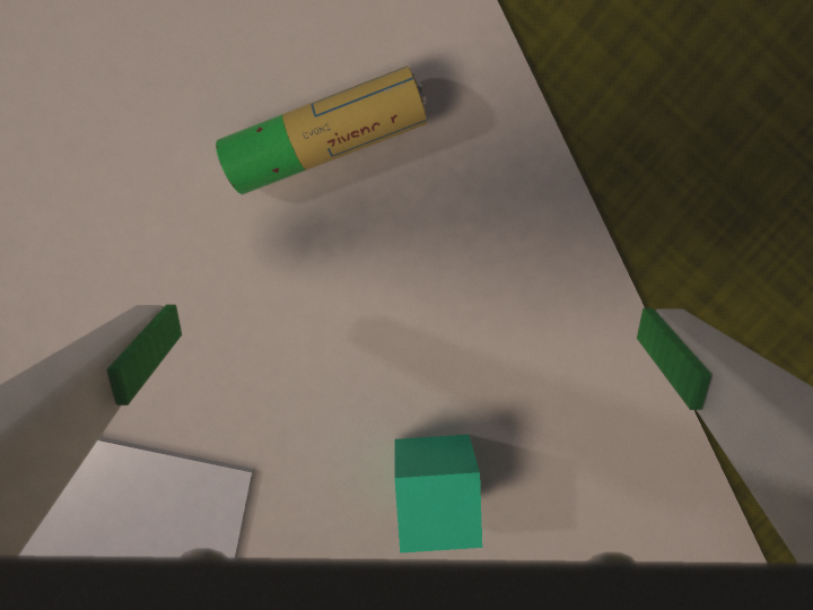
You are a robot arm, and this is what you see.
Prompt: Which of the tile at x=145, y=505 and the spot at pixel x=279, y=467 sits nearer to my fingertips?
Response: the spot at pixel x=279, y=467

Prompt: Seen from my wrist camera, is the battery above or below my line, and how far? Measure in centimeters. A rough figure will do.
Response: up: 4 cm

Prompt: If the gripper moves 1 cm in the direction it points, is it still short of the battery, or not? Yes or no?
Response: yes

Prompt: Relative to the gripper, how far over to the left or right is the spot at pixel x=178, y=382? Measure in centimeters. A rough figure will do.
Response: left: 7 cm

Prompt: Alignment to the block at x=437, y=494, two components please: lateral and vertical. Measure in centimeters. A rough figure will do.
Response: right: 1 cm / down: 5 cm

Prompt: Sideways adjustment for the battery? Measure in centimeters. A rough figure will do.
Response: left: 2 cm

